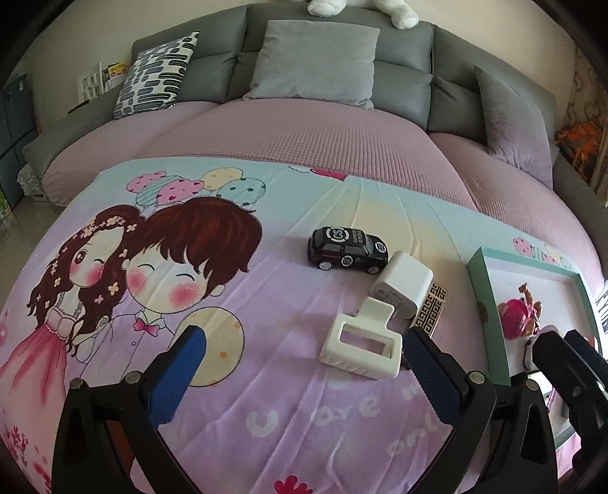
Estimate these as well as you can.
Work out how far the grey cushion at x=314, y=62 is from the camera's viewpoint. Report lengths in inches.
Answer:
around 20.5 inches
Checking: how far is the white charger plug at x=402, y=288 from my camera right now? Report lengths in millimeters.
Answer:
around 166 millimeters
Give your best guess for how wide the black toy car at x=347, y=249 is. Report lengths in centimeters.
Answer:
around 3.5 centimeters
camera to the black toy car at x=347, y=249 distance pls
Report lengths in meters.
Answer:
around 0.188 meters
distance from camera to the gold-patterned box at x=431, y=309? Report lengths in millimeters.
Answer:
around 168 millimeters
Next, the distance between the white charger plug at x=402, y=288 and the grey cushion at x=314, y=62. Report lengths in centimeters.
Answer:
around 72.3 centimeters
